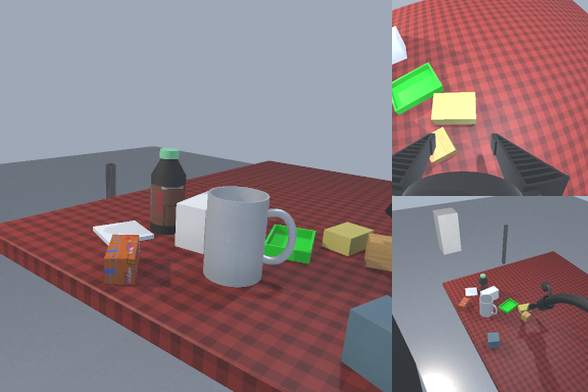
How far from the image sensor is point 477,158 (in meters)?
0.217

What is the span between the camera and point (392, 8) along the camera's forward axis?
5.687 ft

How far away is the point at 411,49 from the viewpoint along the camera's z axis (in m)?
0.306

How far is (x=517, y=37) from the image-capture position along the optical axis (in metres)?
0.346

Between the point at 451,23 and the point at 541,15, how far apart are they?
11.13 inches

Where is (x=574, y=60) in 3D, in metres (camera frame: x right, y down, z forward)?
(0.220, -0.093, 0.333)

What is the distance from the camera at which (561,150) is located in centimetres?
23.3

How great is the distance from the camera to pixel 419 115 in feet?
0.782

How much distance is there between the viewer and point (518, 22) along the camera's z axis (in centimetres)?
37.7

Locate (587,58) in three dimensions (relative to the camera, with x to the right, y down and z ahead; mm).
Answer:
(274, -104, 344)

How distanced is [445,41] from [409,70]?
110 millimetres

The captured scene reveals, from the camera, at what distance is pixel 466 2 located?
416mm

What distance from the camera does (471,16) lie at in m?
0.376

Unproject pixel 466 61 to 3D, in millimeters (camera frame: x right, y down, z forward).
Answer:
(-46, -75, 298)
